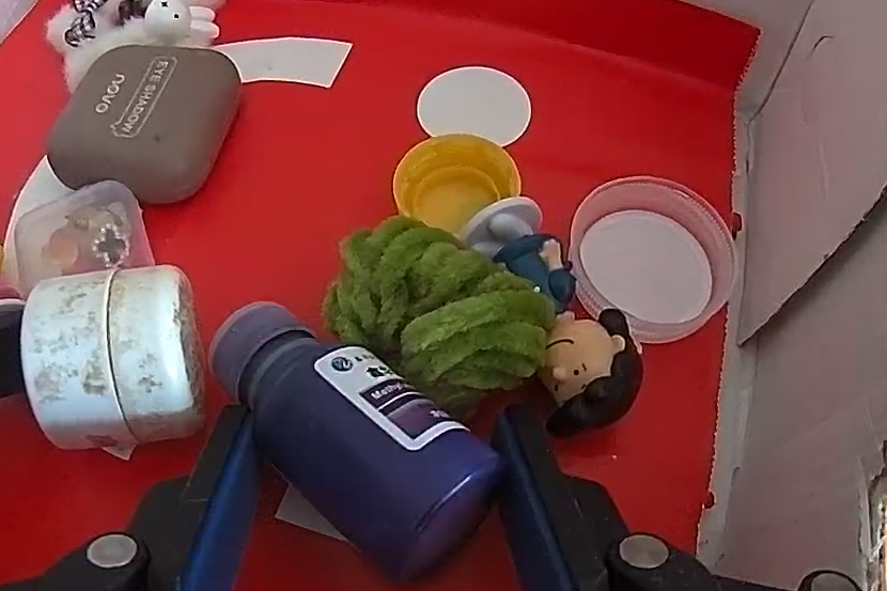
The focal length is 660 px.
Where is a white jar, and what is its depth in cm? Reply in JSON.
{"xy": [109, 356], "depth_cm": 11.1}
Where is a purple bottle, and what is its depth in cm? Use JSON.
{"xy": [366, 431], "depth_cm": 10.1}
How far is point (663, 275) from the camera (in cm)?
14.8
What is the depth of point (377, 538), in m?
0.096
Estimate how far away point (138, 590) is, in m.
0.072
